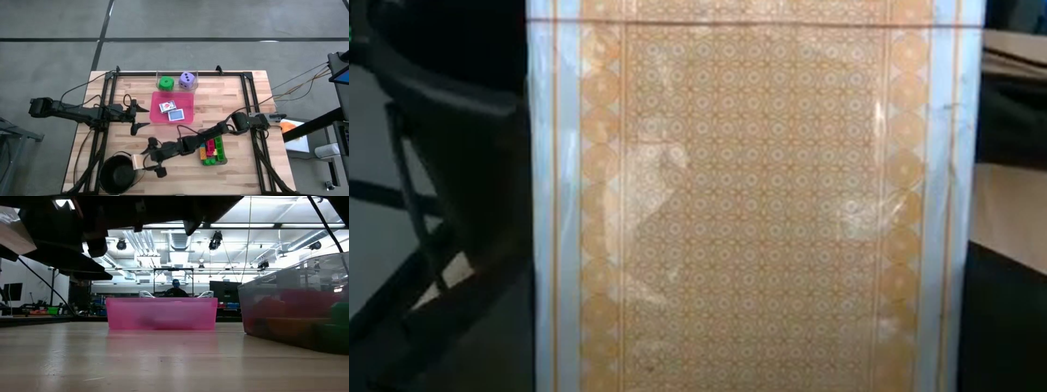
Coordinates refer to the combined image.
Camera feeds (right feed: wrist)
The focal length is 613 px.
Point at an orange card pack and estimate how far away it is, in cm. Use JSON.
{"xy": [749, 190], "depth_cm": 8.7}
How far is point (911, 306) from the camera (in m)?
0.09
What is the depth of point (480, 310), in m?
0.08
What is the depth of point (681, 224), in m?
0.09
